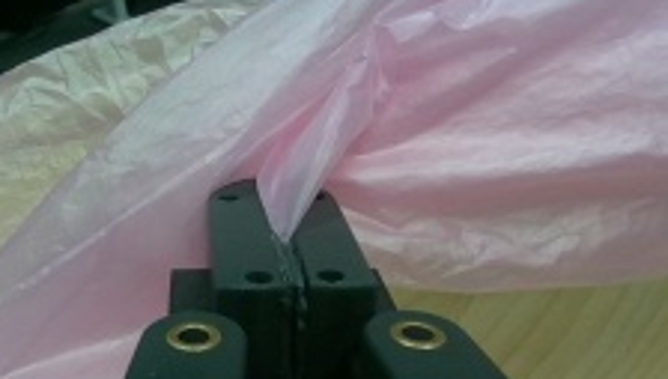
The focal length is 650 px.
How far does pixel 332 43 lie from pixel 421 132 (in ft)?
0.075

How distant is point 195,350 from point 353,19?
0.076m

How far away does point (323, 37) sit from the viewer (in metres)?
0.121

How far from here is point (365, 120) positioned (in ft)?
0.381

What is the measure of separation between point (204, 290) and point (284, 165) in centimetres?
2.9

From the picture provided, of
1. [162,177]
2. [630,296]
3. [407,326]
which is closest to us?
[407,326]

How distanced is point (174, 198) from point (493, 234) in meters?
0.054

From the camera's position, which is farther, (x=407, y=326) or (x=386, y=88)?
(x=386, y=88)

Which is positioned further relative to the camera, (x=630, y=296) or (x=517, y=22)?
(x=630, y=296)

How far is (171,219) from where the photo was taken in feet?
0.349

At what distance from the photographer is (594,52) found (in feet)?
0.411

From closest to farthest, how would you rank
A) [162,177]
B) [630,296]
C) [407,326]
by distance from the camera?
[407,326], [162,177], [630,296]

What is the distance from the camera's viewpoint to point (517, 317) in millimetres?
284

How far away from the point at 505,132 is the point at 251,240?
0.169 feet

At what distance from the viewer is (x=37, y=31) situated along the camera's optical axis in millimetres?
2074

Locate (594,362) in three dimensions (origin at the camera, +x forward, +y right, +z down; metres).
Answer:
(0.267, 0.098, 0.067)

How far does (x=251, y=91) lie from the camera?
11.5cm

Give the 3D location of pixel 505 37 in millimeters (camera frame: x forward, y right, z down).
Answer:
(122, 29, -26)

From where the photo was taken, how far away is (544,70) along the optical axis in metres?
0.124

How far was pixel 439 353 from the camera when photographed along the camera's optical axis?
7.4 cm

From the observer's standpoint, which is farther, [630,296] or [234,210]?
[630,296]

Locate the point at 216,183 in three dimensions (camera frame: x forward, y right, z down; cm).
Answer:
(10.8, -2.0, -0.1)
